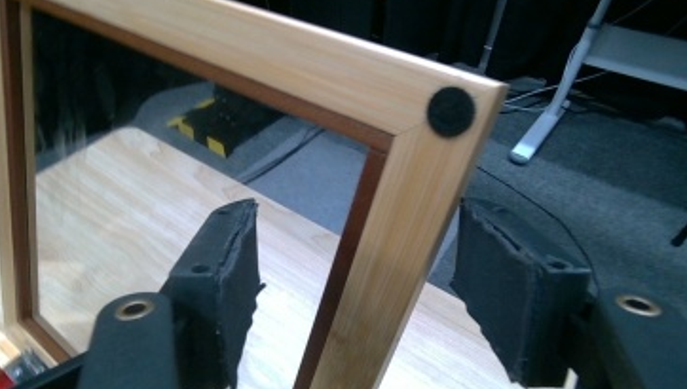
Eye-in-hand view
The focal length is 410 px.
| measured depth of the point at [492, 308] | 3.3 in |
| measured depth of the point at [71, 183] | 7.4 in |
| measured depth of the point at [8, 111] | 7.5 in |
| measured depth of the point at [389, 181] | 3.3 in |
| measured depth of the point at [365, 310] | 3.7 in |
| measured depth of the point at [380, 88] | 3.2 in |
